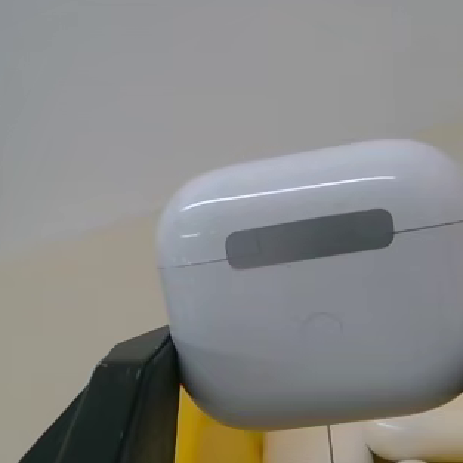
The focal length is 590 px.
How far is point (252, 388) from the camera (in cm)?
8.9
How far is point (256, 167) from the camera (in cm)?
8.8
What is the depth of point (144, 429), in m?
0.073
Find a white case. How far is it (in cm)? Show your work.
Pixel: (321, 271)
Edges: (305, 152), (344, 420)
Size in the image = sqrt((344 - 305)^2 + (420 - 152)^2) = 271 px
Real size: about 4.1 cm
Distance = focal length * real size / size in the image = 590 * 4.1 / 271 = 8.9 cm
